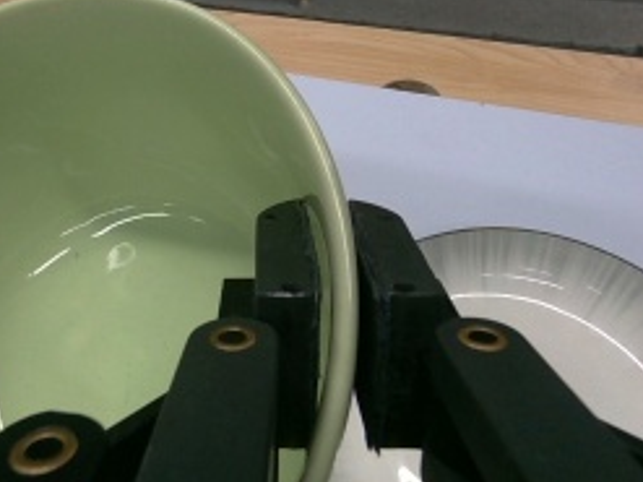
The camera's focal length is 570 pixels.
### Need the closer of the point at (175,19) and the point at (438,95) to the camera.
the point at (175,19)

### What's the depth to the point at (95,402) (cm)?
13.9 centimetres

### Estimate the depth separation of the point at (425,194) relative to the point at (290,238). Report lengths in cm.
24.6 centimetres

